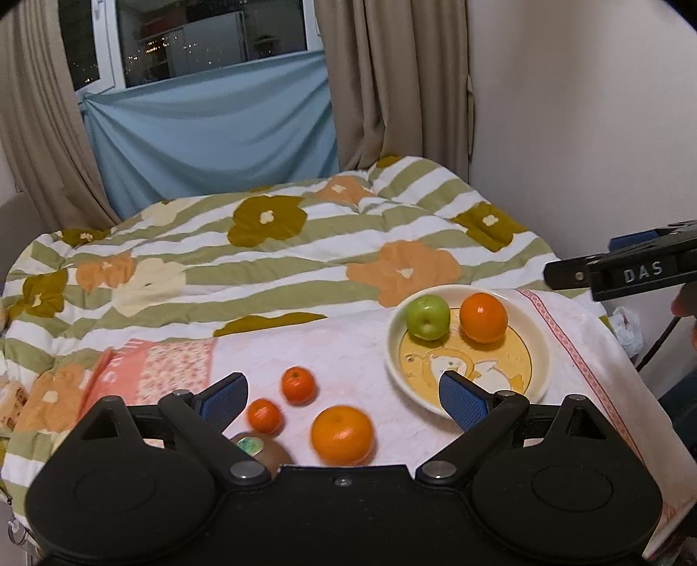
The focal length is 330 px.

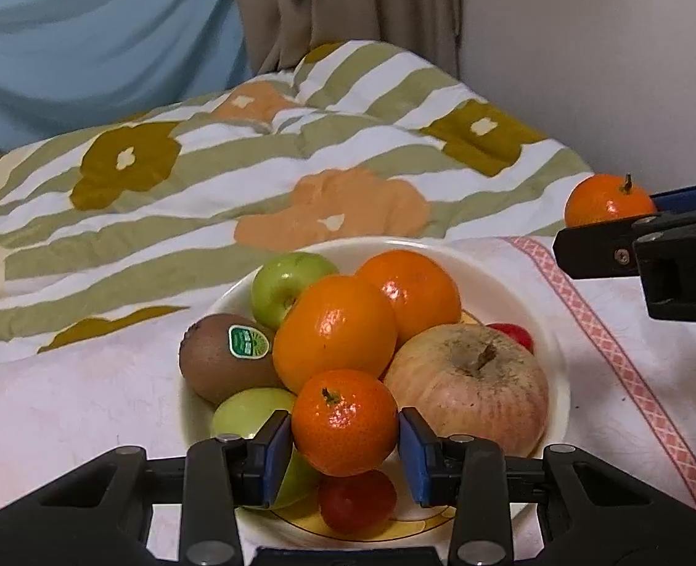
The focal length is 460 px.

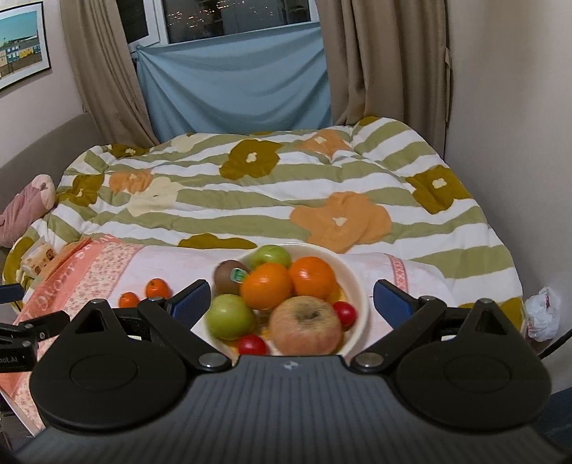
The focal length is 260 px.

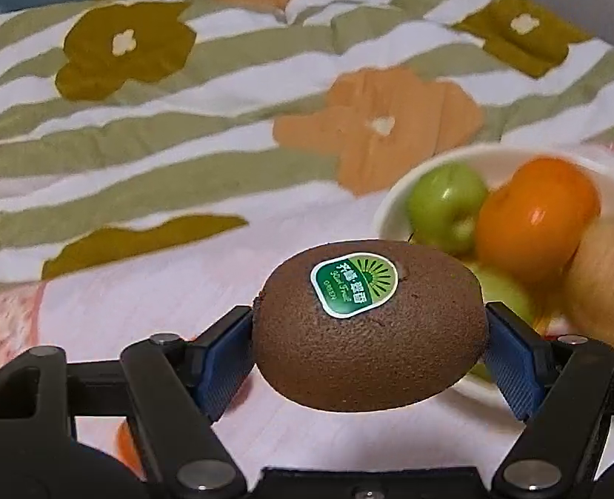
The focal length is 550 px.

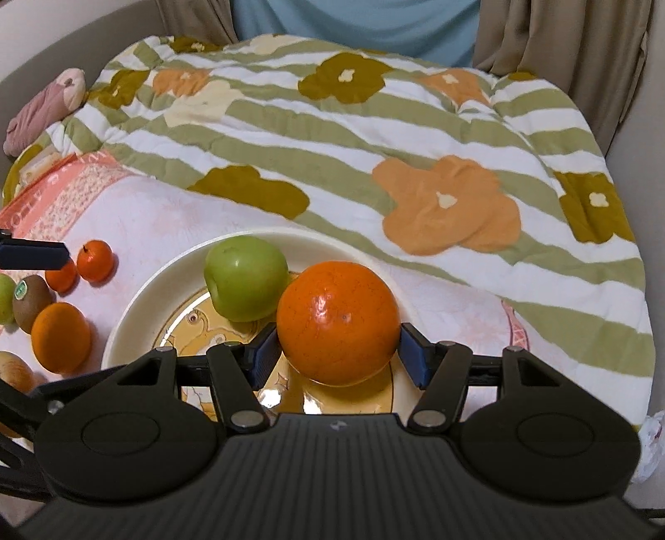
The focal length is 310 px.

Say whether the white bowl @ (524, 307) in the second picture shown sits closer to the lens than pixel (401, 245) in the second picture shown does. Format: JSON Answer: {"value": true}
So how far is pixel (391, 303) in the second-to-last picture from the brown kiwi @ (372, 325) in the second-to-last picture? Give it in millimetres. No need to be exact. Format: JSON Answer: {"value_mm": 7}
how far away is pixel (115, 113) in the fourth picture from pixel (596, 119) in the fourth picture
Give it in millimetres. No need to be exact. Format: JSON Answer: {"value_mm": 693}
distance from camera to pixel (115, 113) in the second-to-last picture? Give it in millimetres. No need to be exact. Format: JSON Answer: {"value_mm": 778}
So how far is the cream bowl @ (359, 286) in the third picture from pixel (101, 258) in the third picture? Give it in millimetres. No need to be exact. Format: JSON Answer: {"value_mm": 490}
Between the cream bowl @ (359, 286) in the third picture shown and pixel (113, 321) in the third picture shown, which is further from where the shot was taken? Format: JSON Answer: {"value": "cream bowl @ (359, 286) in the third picture shown"}
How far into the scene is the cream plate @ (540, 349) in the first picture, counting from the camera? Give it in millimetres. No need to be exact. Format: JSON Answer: {"value_mm": 330}
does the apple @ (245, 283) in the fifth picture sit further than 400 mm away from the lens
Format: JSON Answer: {"value": false}
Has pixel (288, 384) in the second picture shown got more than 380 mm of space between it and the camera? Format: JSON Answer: {"value": false}
